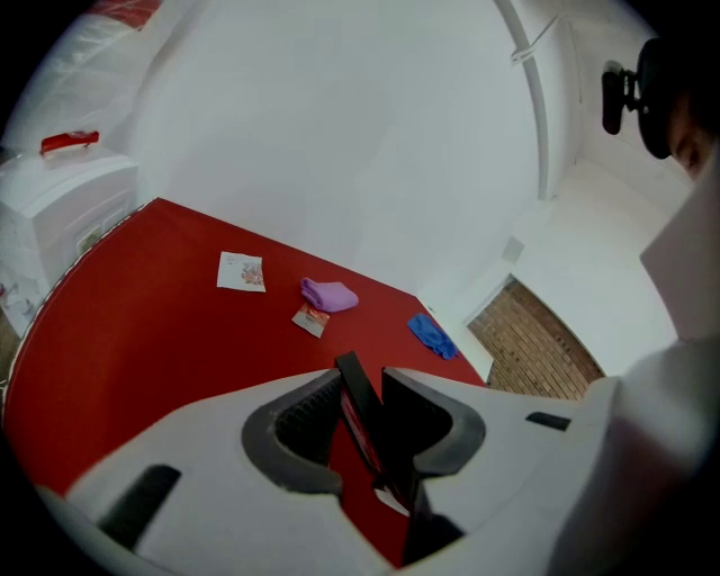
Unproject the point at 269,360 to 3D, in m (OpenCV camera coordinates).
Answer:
(-0.124, 0.101, 0.206)

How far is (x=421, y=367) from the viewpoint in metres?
0.43

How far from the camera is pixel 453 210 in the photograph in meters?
0.68

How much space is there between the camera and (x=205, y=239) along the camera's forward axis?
276 mm

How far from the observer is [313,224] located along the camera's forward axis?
48.1 cm

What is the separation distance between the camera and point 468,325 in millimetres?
1604

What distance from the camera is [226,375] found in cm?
15.4

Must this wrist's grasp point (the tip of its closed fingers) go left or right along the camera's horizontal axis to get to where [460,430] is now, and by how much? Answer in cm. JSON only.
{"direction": "right", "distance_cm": 2.6}

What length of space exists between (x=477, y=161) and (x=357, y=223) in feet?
2.00

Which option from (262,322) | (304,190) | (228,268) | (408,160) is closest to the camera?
(262,322)

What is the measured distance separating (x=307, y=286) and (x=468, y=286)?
1.39 m

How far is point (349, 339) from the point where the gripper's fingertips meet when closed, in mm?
246

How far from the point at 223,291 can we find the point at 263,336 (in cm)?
10.2

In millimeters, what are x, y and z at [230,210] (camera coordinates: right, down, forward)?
(-335, -196, 354)

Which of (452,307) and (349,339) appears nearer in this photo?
(349,339)

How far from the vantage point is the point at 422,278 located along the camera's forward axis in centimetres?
90.9

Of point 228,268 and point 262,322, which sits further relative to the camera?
point 228,268

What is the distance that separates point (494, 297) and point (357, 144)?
1825mm

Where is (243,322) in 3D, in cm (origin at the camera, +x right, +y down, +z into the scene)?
(-17.3, 5.3, 22.1)

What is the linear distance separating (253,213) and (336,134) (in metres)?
0.30

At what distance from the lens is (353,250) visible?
1.984 ft

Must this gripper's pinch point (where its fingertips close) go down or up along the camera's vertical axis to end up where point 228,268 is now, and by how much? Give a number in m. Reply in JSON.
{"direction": "up", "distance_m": 0.088}

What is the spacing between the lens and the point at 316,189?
16.51 inches

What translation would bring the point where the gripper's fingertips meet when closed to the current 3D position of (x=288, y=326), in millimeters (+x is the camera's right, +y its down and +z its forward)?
(-130, 15, 162)

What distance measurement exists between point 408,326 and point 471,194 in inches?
26.78

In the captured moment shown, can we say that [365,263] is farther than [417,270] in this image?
No

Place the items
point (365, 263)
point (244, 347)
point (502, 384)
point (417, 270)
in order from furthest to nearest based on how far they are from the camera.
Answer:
point (502, 384) > point (417, 270) > point (365, 263) > point (244, 347)
